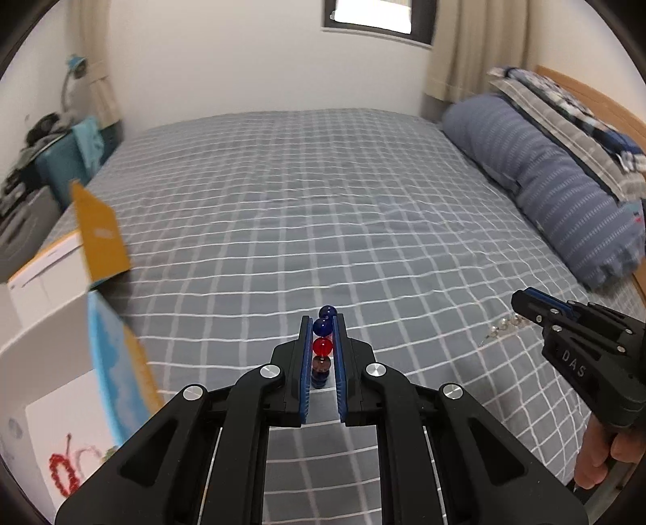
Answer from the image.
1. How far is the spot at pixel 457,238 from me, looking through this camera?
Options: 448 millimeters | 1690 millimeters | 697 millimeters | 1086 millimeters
448 millimeters
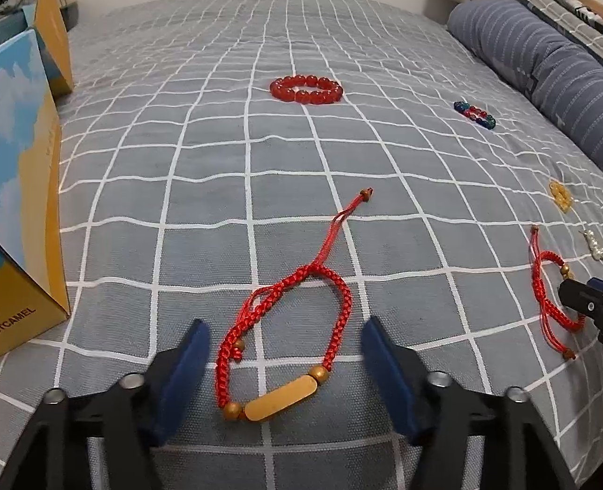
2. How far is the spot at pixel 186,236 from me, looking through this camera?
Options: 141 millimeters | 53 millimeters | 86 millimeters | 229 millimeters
141 millimeters
